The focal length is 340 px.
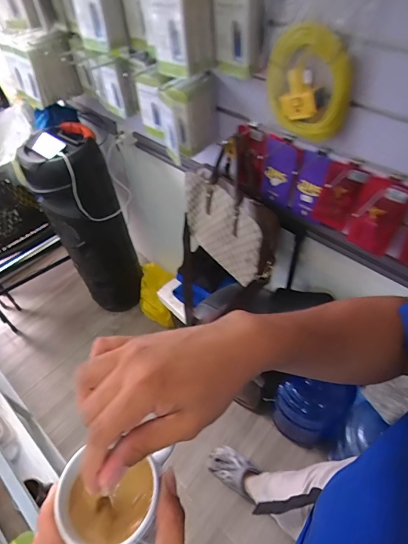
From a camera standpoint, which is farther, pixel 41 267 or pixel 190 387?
pixel 41 267

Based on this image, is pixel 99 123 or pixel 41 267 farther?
pixel 41 267

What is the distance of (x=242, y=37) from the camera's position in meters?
0.616

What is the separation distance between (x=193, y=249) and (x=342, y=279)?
0.613m

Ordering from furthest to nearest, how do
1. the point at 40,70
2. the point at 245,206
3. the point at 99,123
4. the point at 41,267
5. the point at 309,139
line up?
the point at 41,267
the point at 99,123
the point at 40,70
the point at 245,206
the point at 309,139

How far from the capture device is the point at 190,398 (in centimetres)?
23.6

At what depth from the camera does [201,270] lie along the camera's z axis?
4.156 ft

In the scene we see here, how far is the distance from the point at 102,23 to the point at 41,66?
1.185ft

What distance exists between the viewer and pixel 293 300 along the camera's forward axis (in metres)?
1.002

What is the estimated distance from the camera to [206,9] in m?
0.617

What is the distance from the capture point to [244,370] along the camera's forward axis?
26.5cm

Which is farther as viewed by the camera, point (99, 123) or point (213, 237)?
point (99, 123)

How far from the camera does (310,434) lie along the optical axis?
1.205 metres

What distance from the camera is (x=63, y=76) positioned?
42.01 inches

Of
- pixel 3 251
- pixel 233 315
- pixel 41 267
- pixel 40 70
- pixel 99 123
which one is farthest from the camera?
pixel 41 267

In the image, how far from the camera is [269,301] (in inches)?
41.20

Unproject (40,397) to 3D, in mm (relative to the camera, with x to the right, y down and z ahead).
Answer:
(-753, 575, 1577)

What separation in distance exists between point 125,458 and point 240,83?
29.76 inches

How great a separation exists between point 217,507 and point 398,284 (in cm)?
98.0

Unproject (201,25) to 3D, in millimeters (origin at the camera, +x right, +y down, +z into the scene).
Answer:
(-5, -458, 638)

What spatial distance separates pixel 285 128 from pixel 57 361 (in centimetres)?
148.0

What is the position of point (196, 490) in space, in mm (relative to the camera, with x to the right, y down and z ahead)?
(-27, 794, 1248)

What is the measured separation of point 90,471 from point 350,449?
103.4 centimetres
